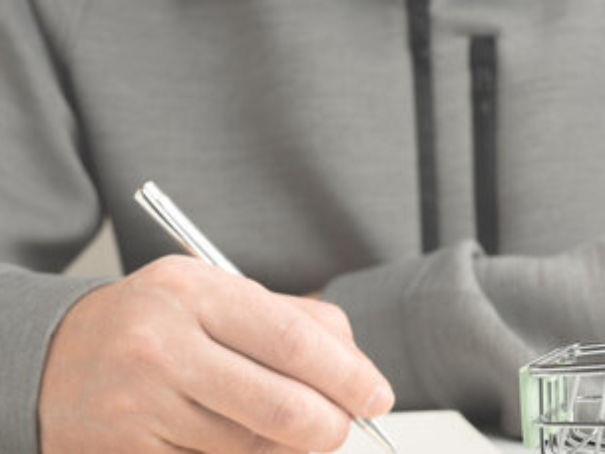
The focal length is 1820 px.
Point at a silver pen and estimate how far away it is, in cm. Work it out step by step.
Location: (219, 261)
Opposite edges: (142, 186), (395, 453)
Span in pixels = sqrt((395 - 142)^2 + (453 - 186)^2) = 368 px
Physical span: about 11.3 cm
Depth = focal length * physical span / span in pixels = 1820 * 11.3 / 368 = 55.9 cm
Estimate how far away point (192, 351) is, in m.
0.534
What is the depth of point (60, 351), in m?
0.574
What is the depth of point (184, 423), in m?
0.536
